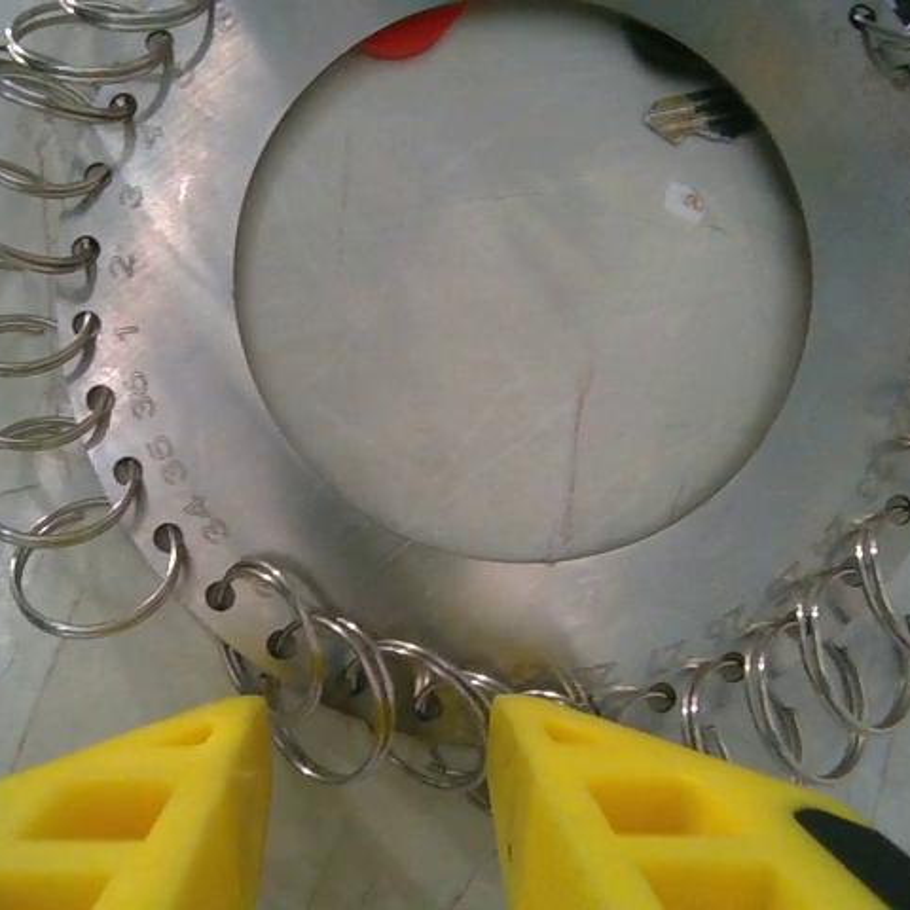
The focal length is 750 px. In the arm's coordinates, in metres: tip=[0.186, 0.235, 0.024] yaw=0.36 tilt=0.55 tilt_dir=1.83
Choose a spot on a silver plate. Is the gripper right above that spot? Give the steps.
Silver plate: pixel (618, 615)
Spot straight below the gripper: (373, 709)
Error right in the picture ~ 0.037 m
Error up in the picture ~ 0.013 m
Picture right, in the arm's axes = (cos(yaw), sin(yaw)) = (cos(0.36), sin(0.36)) = (0.936, 0.352)
Picture up, in the arm's axes = (-sin(yaw), cos(yaw)) = (-0.352, 0.936)
Move = error right * picture right + error up * picture up = 0.037 * (0.936, 0.352) + 0.013 * (-0.352, 0.936) = (0.030, 0.025) m
Target = tip + move = (0.186, 0.235) + (0.030, 0.025) = (0.216, 0.260) m
Distance to move = sqrt(0.030**2 + 0.025**2) = 0.039 m
Lined up (within 0.02 m)? 0.039 >= 0.02, so no
